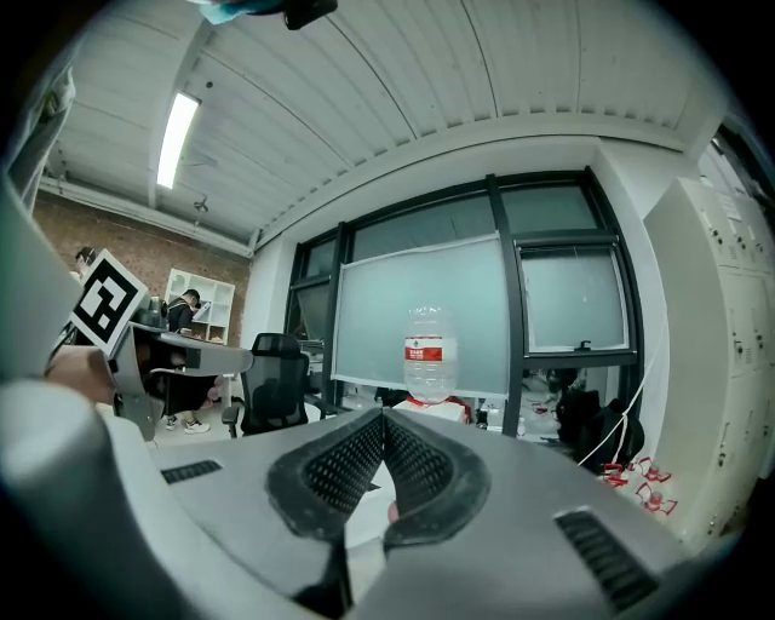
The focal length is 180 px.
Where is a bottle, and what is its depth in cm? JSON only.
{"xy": [431, 343], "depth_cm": 70.9}
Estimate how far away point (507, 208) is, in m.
1.206
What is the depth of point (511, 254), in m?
1.080
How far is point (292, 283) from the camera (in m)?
2.301
